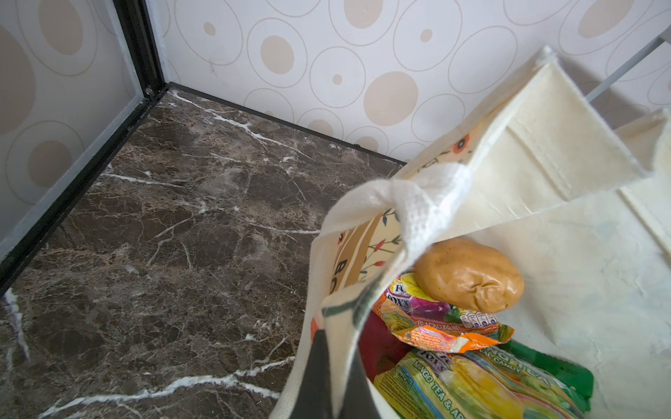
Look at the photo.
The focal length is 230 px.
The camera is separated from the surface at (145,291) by 258 mm.
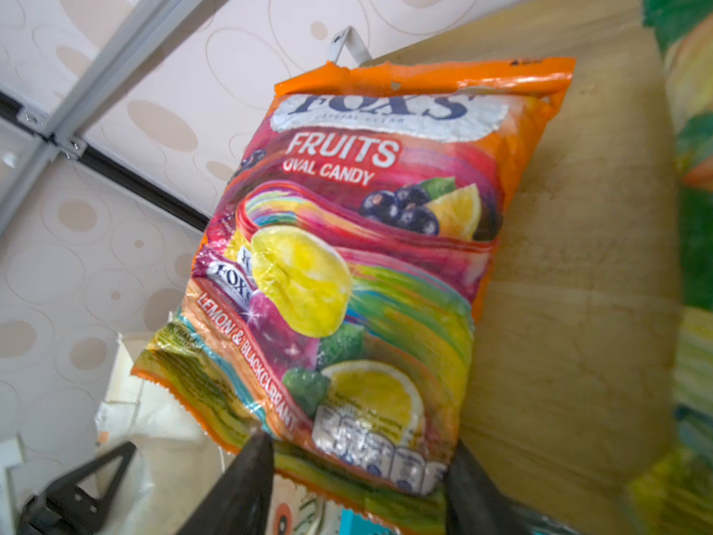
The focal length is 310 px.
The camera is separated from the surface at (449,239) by 92 mm.
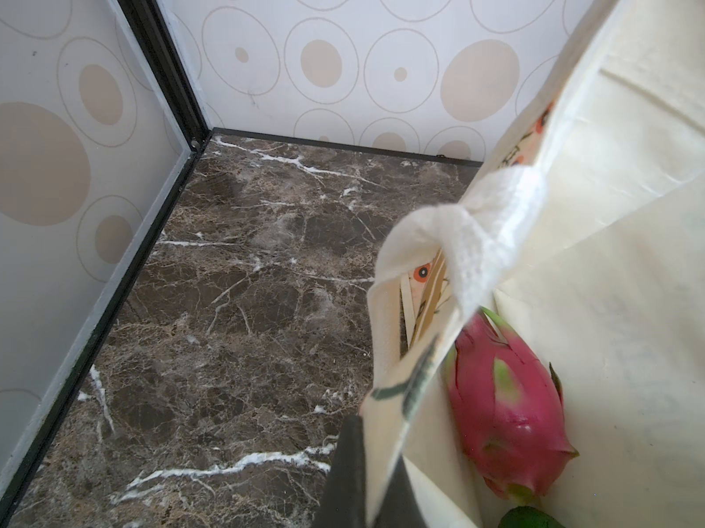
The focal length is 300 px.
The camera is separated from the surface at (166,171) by 478 mm.
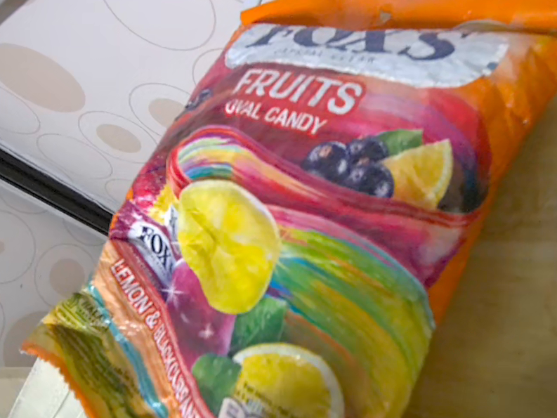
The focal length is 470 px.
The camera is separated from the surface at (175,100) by 560 mm.
